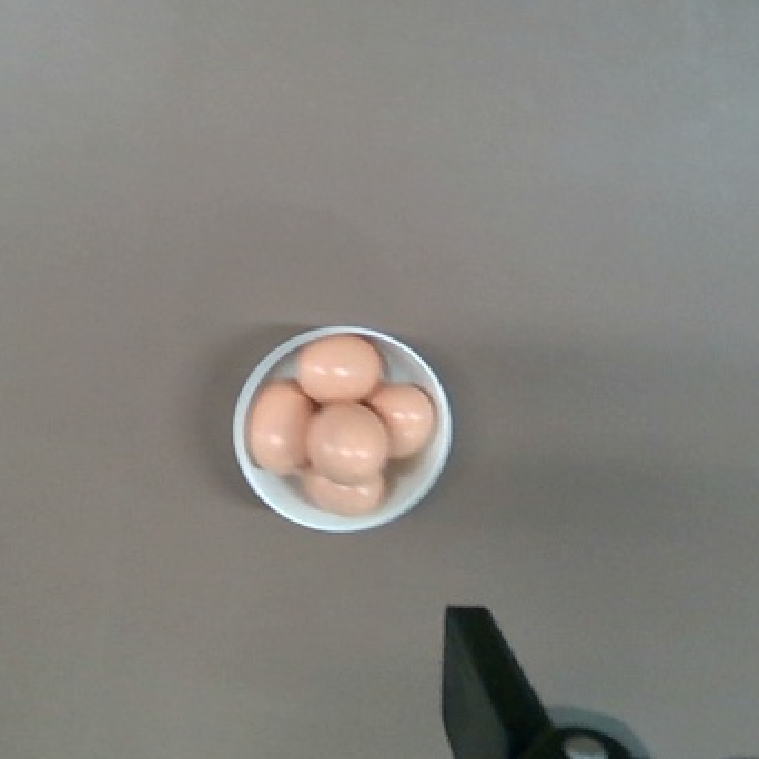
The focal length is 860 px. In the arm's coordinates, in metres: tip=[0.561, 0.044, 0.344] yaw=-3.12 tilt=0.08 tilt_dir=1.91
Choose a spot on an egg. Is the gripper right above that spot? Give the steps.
Egg: pixel (336, 369)
Where the gripper would land: (217, 303)
Gap right in the picture ≈ 0.063 m
Gap up in the picture ≈ -0.028 m
Picture right, in the arm's axes = (cos(yaw), sin(yaw)) = (cos(-3.12), sin(-3.12)) = (-1.000, -0.022)
Picture up, in the arm's axes = (-sin(yaw), cos(yaw)) = (0.022, -1.000)
Move = gap right × picture right + gap up × picture up = 0.063 × (-1.000, -0.022) + (-0.028) × (0.022, -1.000) = (-0.064, 0.027) m
Goal = tip + move = (0.561, 0.044) + (-0.064, 0.027) = (0.497, 0.071) m
Distance to move = √((-0.064)² + 0.027²) = 0.069 m
Lined up (within 0.02 m)? 0.069 ≥ 0.02, so no
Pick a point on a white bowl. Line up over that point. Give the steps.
White bowl: pixel (411, 476)
Where the gripper would land: (217, 303)
Gap right in the picture ≈ 0.109 m
Gap up in the picture ≈ -0.094 m
Picture right, in the arm's axes = (cos(yaw), sin(yaw)) = (cos(-3.12), sin(-3.12)) = (-1.000, -0.022)
Picture up, in the arm's axes = (-sin(yaw), cos(yaw)) = (0.022, -1.000)
Move = gap right × picture right + gap up × picture up = 0.109 × (-1.000, -0.022) + (-0.094) × (0.022, -1.000) = (-0.111, 0.092) m
Goal = tip + move = (0.561, 0.044) + (-0.111, 0.092) = (0.450, 0.136) m
Distance to move = √((-0.111)² + 0.092²) = 0.144 m
Lined up before moving (within 0.02 m)? 0.144 ≥ 0.02, so no
